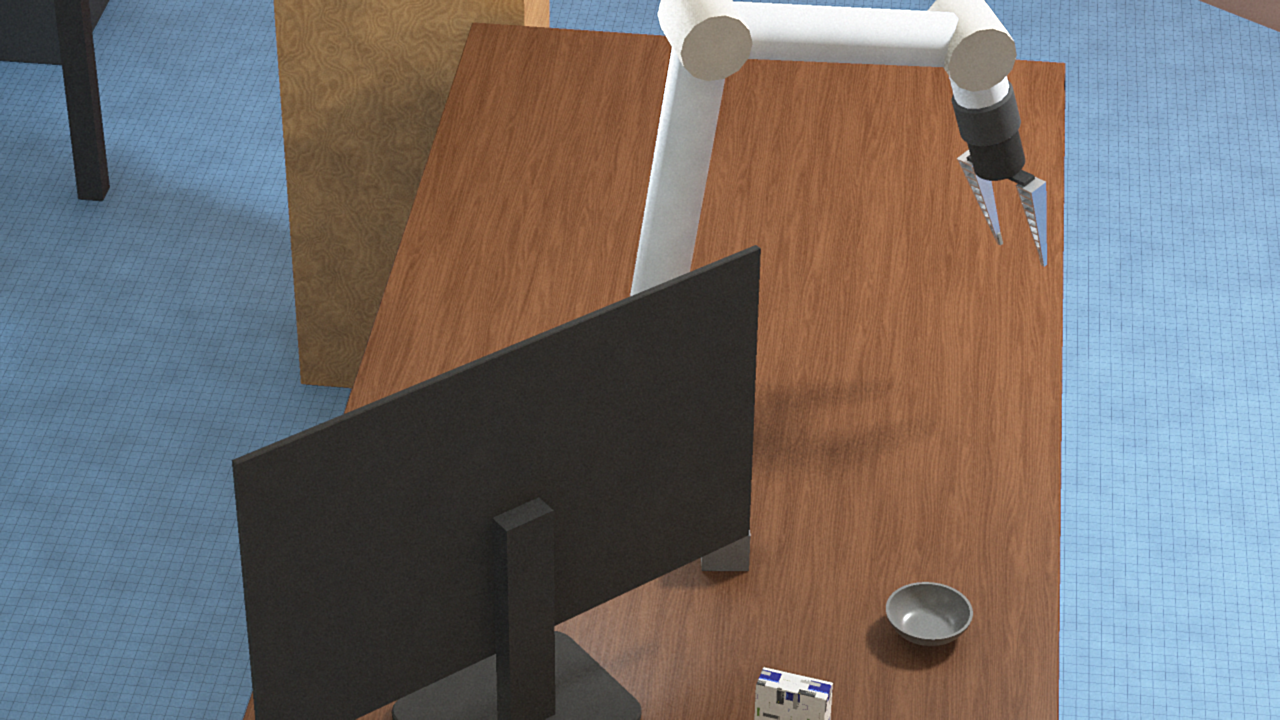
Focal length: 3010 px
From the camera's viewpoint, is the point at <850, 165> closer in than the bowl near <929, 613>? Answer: No.
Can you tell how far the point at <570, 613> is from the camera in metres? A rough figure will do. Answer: 3.1m.
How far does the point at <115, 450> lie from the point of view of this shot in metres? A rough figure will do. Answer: 4.6m.
